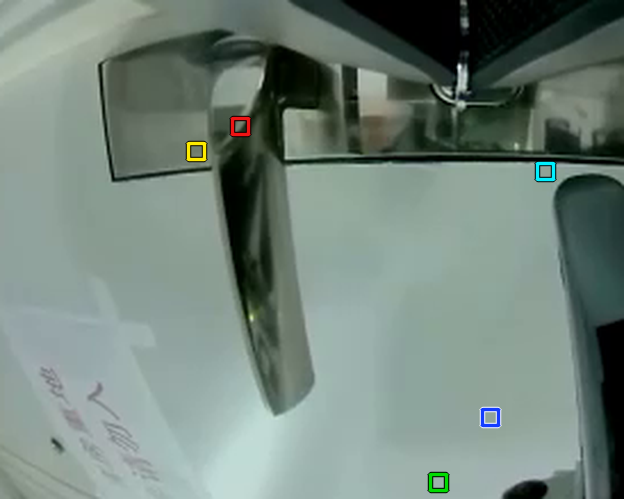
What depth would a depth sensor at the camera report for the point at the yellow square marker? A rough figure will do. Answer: 0.19 metres
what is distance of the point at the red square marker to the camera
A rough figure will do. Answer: 0.11 metres
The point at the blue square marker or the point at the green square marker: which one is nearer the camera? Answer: The point at the blue square marker
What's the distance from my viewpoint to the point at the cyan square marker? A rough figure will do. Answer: 0.13 metres
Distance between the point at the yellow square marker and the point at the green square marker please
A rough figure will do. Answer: 0.28 metres
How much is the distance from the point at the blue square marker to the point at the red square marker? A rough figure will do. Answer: 0.22 metres
